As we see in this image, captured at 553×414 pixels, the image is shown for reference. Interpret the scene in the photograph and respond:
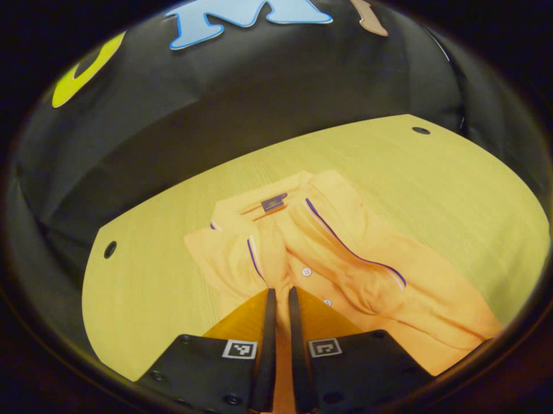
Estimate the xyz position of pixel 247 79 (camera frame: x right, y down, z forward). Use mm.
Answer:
(-55, -275, 265)

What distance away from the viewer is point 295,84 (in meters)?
0.292

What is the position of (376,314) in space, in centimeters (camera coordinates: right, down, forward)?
(7.8, 9.6, 10.6)

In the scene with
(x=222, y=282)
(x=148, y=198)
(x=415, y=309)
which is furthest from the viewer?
(x=148, y=198)

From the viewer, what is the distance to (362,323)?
0.104 metres

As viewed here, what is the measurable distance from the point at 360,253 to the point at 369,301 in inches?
1.87

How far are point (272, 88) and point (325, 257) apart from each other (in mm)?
347

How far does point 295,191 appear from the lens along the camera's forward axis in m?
0.254

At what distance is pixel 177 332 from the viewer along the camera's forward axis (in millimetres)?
136

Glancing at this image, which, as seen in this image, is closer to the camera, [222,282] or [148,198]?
[222,282]

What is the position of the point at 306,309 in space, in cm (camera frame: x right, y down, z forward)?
(1.9, 7.5, 10.0)

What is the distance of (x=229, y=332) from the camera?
0.072 meters

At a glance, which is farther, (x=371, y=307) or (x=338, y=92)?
(x=338, y=92)

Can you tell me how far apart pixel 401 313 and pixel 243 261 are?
15.5cm

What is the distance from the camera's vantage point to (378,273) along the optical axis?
124 millimetres

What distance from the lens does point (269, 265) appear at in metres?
0.157

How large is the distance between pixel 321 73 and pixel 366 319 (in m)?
0.451

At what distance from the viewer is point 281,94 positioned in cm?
30.4

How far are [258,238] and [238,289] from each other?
0.060 metres

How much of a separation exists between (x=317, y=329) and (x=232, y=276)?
0.109 m

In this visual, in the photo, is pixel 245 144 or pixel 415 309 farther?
pixel 245 144

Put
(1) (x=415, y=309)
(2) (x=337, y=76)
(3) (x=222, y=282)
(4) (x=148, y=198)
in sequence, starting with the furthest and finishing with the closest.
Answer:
(4) (x=148, y=198)
(2) (x=337, y=76)
(3) (x=222, y=282)
(1) (x=415, y=309)

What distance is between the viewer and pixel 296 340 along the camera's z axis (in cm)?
6.7
